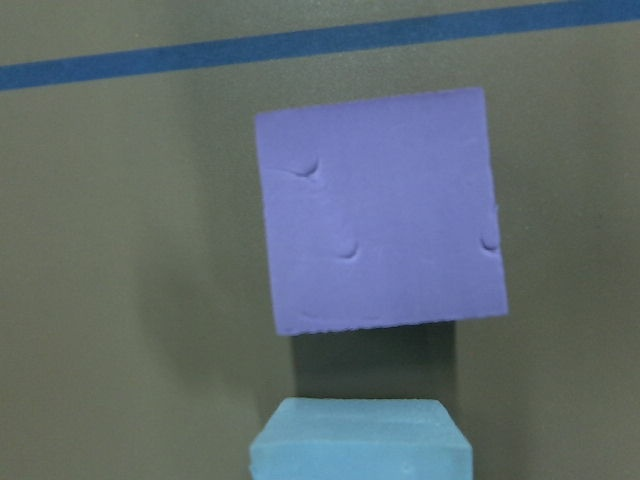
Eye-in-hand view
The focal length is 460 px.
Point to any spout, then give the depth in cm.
not found

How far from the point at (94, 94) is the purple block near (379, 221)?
13.8 centimeters

